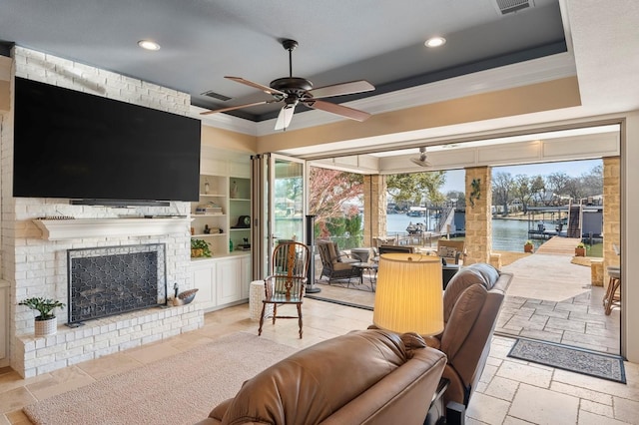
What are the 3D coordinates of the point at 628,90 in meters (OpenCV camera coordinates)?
(2.33, -0.92, 2.79)

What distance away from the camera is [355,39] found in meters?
3.21

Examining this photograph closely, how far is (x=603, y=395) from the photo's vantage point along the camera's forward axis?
2832 mm

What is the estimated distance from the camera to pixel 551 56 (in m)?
3.25

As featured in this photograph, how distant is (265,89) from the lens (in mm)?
2889

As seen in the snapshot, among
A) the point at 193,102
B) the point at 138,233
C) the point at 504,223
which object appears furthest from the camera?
the point at 504,223

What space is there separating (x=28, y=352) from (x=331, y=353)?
11.3 feet

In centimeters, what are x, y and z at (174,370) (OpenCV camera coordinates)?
(-130, 141, 330)

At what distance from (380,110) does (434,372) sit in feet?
12.2

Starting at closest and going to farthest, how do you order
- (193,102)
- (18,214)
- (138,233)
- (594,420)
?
(594,420)
(18,214)
(138,233)
(193,102)

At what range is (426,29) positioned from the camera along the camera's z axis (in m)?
3.04

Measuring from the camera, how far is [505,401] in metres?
2.76

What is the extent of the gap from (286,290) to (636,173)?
3701 mm

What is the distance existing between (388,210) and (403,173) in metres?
1.15

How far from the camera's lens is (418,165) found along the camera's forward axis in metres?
8.04

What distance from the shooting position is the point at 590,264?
6.91 metres

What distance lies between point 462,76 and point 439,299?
113 inches

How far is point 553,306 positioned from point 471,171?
11.3ft

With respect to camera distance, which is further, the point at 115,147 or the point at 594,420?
the point at 115,147

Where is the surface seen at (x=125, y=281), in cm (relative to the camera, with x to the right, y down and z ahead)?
(-214, 77, 408)

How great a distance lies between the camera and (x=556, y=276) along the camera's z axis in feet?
23.0

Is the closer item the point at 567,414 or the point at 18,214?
the point at 567,414

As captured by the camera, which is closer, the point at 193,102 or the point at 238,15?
the point at 238,15
